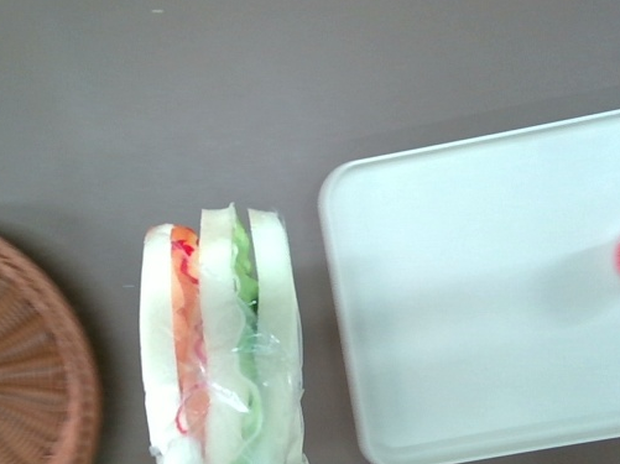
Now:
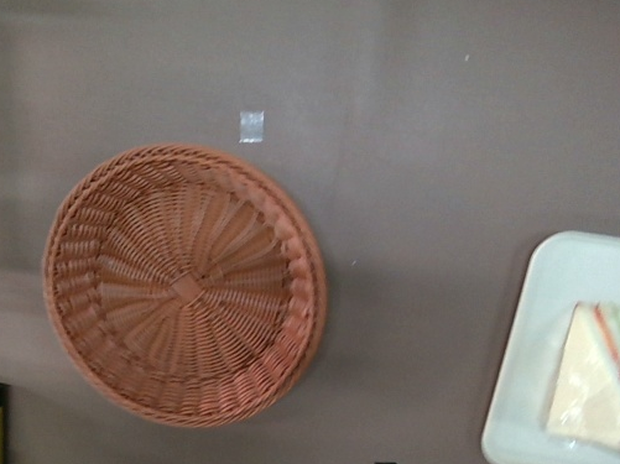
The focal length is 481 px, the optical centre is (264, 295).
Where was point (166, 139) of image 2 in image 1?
out of view
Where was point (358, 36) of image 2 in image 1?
[30, 27]
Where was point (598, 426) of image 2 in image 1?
[495, 381]
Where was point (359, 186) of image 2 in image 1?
[100, 194]
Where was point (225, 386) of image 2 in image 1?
out of view
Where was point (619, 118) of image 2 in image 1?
[353, 18]
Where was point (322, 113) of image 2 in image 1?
[25, 126]
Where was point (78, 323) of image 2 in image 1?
out of view
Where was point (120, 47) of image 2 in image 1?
out of view
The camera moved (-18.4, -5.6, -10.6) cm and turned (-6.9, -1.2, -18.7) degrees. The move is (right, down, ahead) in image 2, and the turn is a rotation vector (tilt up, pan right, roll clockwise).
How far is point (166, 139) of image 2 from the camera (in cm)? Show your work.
In image 1: out of view, so can't triangulate
Depth ≈ 50.3 cm
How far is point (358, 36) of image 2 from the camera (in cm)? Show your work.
In image 1: (30, 27)
Lens distortion: small
Corrected for the turn = (30, 27) rotated by (6.9, 1.2, 18.7) degrees = (138, -118)
Disparity in x = 138 − 358 = -220 px
Pixels from centre = 138 − 264 = -126 px
Depth = (focal length × move right − pixels from centre × move ahead) ÷ disparity = (481 × (-18.4) − (-126) × (-10.6)) ÷ (-220) = (-8850.4 − 1335.6) ÷ (-220) = -10186 ÷ (-220) = 46.3 cm
